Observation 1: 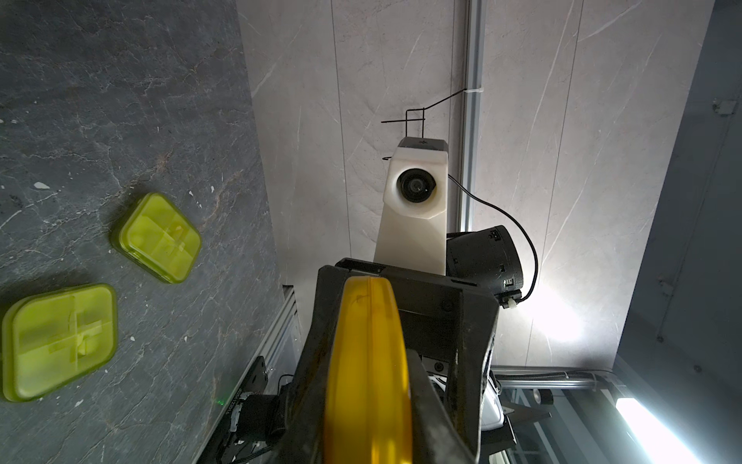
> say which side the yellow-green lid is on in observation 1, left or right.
Left.
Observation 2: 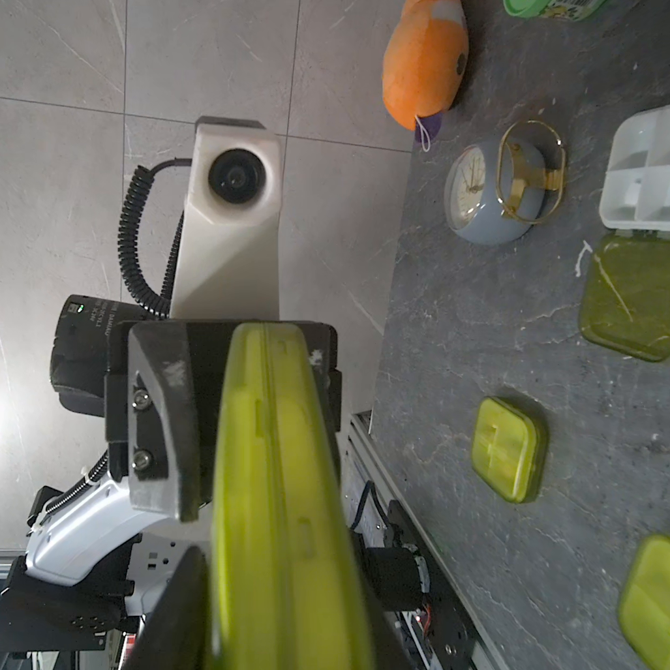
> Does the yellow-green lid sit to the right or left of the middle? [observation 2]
Right.
